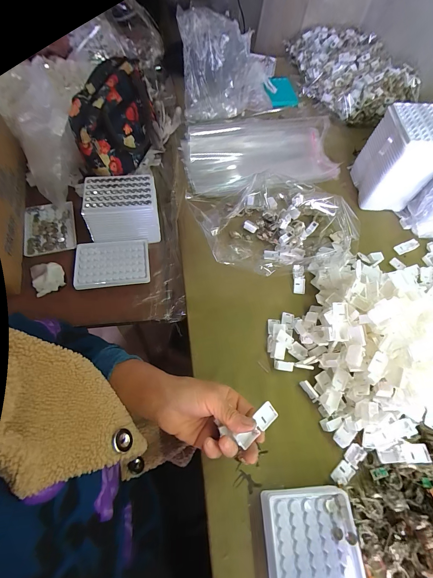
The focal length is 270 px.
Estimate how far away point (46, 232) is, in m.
0.534
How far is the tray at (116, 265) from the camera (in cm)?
50.2
